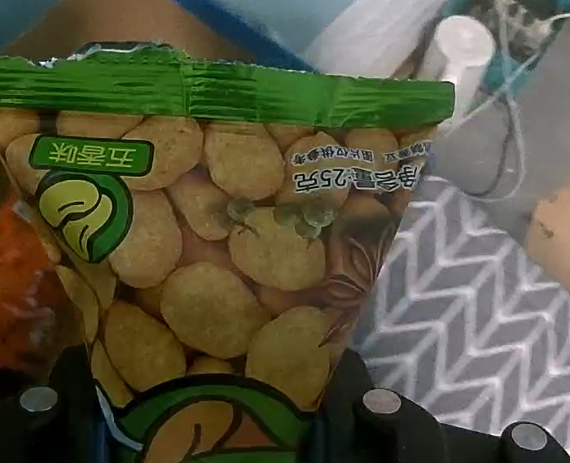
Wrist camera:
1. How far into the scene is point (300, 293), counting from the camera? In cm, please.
Point (300, 293) appears at a camera distance of 7.5 cm.
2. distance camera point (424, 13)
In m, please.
The distance from the camera to point (424, 13) is 0.995 m.
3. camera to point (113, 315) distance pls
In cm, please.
The distance between the lens and point (113, 315) is 7.2 cm.
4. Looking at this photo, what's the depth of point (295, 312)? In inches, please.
Point (295, 312) sits 3.0 in from the camera.
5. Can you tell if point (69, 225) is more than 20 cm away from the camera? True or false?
false
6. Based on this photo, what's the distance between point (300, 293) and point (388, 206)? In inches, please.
In the real scene, point (300, 293) and point (388, 206) are separated by 0.8 in, point to point.
